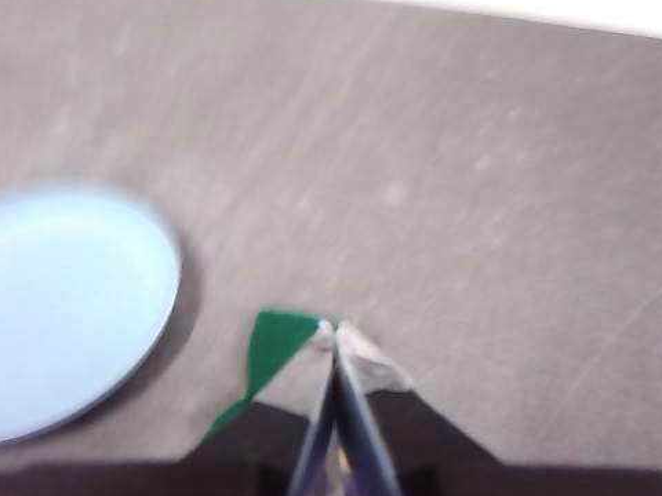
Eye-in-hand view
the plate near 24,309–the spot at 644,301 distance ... 423 mm
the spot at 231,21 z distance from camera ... 704 mm
